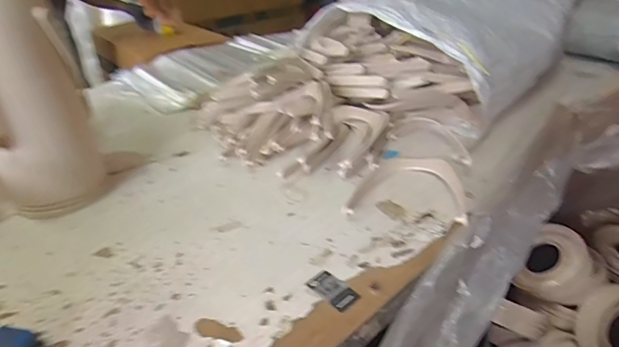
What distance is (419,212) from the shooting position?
0.577 metres

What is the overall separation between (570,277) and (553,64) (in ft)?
1.931

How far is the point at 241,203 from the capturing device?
603 millimetres

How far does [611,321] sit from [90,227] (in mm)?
801

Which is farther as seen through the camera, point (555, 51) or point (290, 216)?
point (555, 51)

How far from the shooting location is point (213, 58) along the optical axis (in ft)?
3.762

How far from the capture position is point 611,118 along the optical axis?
54.5 cm

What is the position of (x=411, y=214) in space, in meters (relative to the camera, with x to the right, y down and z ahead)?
(0.145, 0.058, 0.578)

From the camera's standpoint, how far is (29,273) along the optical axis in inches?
19.45

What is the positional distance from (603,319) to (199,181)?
0.684 meters

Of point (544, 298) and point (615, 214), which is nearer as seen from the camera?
point (544, 298)

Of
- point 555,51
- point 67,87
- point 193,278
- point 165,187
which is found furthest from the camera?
point 555,51

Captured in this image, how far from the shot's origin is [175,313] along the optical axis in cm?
42.5

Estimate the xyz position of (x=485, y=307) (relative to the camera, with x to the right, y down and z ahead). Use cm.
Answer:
(21.3, 16.3, 49.6)

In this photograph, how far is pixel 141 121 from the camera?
90.0 cm

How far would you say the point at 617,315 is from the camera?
64.8cm

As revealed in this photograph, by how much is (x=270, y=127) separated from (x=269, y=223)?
0.240 meters

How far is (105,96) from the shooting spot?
103.4cm

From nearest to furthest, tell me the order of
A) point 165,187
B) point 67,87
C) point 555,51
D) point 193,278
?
point 193,278 → point 67,87 → point 165,187 → point 555,51

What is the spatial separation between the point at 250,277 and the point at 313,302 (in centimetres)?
8.3

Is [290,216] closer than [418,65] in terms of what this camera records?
Yes

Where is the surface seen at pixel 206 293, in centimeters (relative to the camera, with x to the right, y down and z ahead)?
(-11.4, 13.2, 45.1)

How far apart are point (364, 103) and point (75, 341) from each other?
2.037 ft
